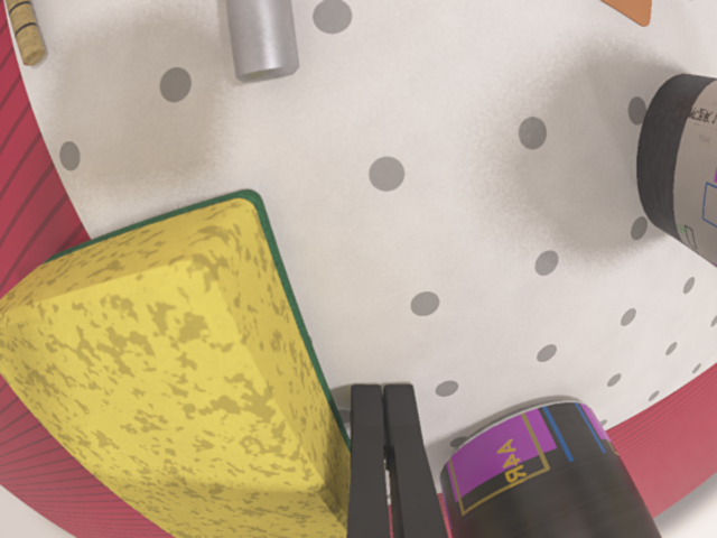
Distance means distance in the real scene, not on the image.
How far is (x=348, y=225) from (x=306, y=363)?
0.034 metres

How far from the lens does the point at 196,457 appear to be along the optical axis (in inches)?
2.42

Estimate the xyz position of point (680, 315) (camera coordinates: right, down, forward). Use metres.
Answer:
(0.133, 0.019, 0.102)

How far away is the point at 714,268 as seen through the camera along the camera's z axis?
9.2cm

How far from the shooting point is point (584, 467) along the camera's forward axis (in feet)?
0.275

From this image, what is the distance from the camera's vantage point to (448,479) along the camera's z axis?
0.116 metres

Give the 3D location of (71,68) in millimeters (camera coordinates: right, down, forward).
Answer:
(-68, -47, 54)

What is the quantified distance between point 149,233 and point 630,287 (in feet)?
0.443

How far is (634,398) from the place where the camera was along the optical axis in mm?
126

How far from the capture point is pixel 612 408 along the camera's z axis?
0.126 m

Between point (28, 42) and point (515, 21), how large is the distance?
0.362 feet

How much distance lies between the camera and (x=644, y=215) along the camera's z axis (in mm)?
80

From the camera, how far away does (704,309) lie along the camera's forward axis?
4.05 inches
